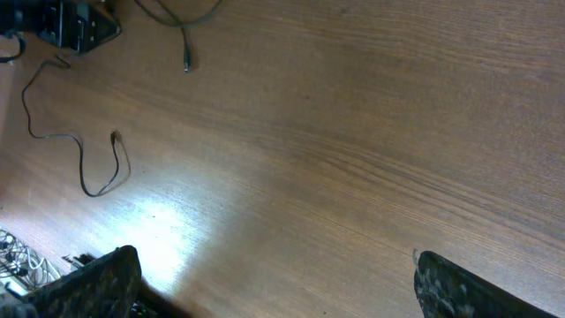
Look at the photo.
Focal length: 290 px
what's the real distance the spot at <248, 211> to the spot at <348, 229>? Roughly 5.9 in.
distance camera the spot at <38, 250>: Roughly 24.4 in.
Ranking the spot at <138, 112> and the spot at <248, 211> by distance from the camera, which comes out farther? The spot at <138, 112>.
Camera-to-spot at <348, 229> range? Roughly 15.0 in.
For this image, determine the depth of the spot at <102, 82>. Roughly 22.0 in.
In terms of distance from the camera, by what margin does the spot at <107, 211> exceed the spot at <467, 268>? Roughly 8.4 in.
